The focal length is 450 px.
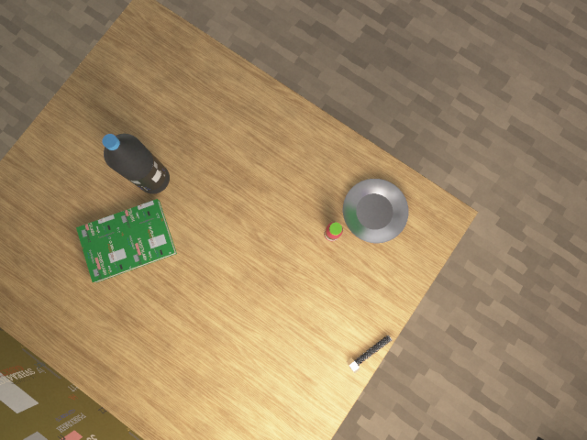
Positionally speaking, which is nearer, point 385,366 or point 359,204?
point 359,204

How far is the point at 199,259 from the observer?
117.4cm

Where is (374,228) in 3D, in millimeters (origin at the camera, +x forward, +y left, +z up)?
(1193, -215, -23)

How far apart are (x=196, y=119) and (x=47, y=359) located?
2.440 feet

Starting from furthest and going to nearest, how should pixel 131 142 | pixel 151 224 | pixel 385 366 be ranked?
pixel 385 366
pixel 151 224
pixel 131 142

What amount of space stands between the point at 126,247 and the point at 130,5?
71.3 centimetres

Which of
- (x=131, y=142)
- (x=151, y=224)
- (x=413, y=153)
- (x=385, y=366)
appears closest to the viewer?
(x=131, y=142)

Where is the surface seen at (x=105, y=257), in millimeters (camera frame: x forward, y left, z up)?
(1145, 489, -97)

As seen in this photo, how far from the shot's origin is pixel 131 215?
116.3cm

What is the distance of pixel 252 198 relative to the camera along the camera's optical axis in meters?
1.20

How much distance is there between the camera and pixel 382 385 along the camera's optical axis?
1.96 metres

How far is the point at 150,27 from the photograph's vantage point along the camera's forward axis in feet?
4.18

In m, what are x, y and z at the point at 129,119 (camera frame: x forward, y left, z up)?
(1.230, 0.457, 0.280)

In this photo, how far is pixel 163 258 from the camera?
1.17 m

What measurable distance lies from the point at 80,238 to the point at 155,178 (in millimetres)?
269

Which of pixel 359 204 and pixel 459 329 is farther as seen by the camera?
pixel 459 329

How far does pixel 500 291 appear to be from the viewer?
2.03 metres

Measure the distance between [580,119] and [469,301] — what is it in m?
1.03

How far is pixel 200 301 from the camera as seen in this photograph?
1.16m

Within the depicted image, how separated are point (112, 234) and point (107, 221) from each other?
0.04 metres

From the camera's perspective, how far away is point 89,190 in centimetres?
119.7

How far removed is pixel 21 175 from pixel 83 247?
0.924 feet

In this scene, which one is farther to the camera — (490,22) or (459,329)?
(490,22)
